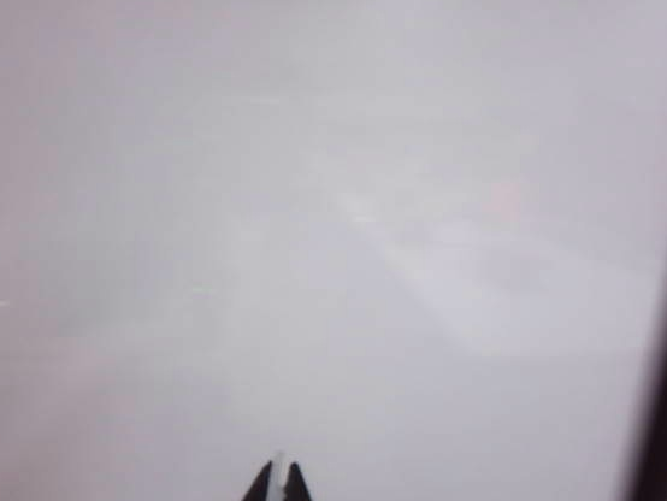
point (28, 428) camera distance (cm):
33.8
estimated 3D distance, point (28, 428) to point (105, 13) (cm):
24.8
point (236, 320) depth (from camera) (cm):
33.6
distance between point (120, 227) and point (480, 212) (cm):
21.3
